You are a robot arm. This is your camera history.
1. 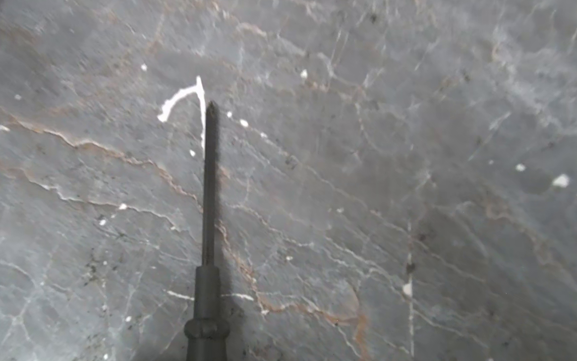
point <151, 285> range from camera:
11.5 cm.
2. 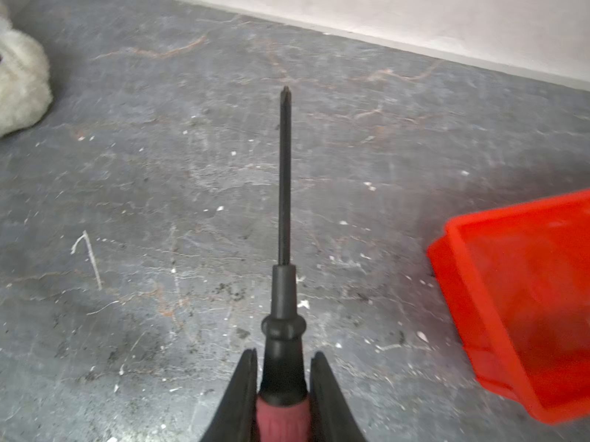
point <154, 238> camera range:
26.5 cm.
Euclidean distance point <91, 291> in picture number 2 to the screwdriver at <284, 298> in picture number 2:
26.5 cm.
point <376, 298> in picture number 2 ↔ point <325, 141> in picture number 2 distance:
17.7 cm.
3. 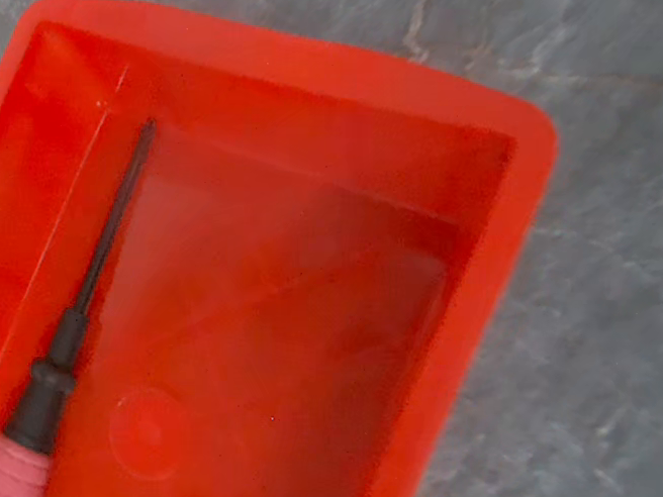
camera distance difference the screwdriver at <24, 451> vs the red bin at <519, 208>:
3.1 cm.
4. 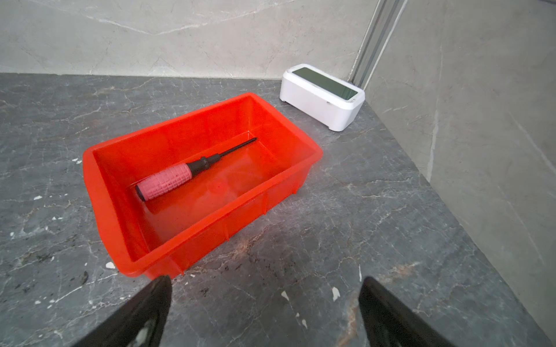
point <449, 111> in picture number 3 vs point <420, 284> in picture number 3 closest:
Point <449, 111> in picture number 3.
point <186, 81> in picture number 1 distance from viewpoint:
14.4 cm.
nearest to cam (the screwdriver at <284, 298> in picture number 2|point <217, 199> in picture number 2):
The screwdriver at <284, 298> in picture number 2.
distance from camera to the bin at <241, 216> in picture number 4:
18.8 cm.
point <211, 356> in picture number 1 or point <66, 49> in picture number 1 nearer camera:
Point <211, 356> in picture number 1.
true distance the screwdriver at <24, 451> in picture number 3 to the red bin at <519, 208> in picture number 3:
14.4 cm.
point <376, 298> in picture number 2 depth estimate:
24.4 cm.
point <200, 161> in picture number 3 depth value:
22.8 cm.
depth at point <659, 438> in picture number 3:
20.8 cm.
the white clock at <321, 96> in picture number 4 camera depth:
31.3 cm.
